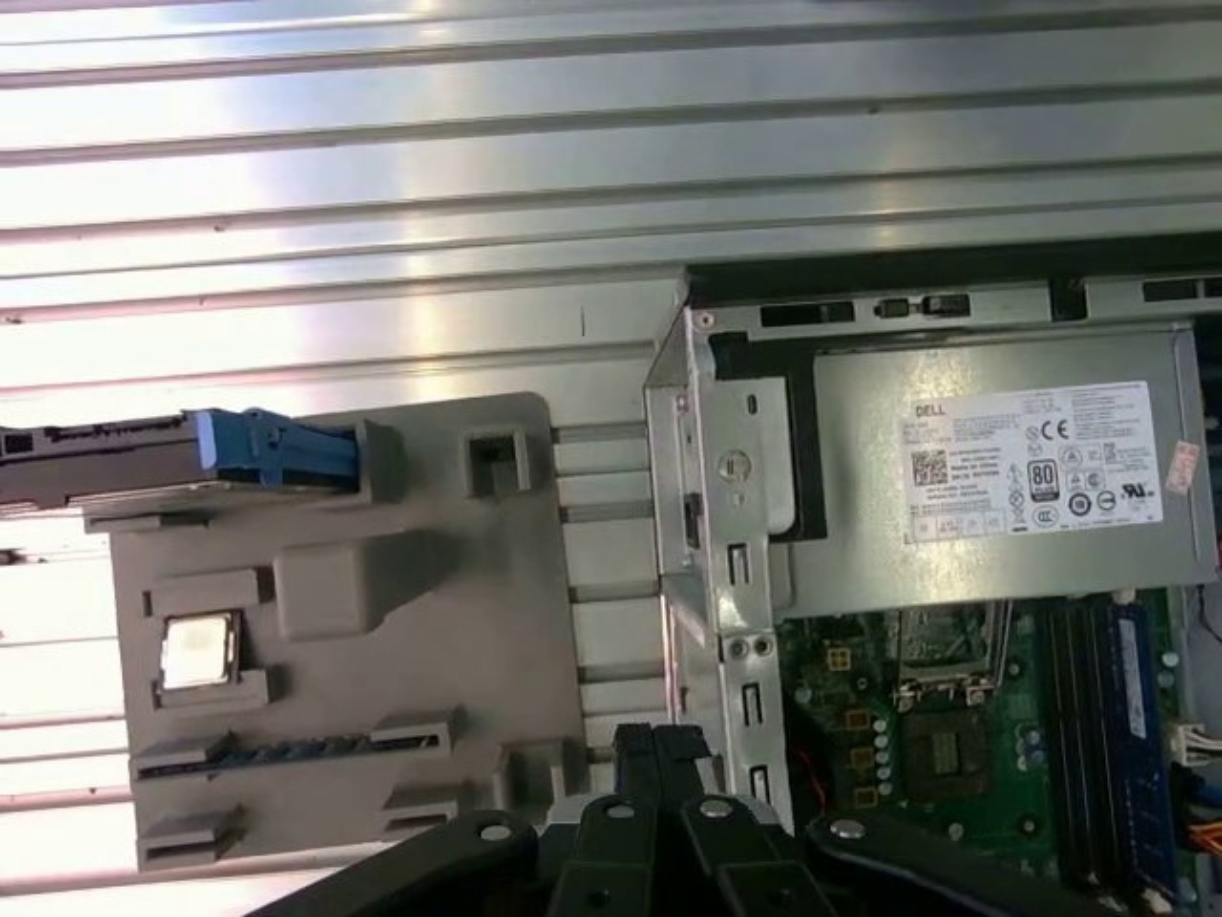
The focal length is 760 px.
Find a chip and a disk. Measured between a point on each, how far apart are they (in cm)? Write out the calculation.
Chip: pixel (197, 652), depth ~ 35.3 cm
Disk: pixel (96, 463), depth ~ 21.9 cm
Gap in the image plane ~ 9.8 cm
Depth gap = 35.3 - 21.9 = 13.4 cm
Straight-line distance = sqrt(gap in the image plane**2 + depth gap**2) = sqrt(9.8**2 + 13.4**2) = 16.6 cm
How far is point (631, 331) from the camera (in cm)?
38.0
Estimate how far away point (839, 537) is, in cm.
22.1
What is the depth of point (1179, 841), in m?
0.344
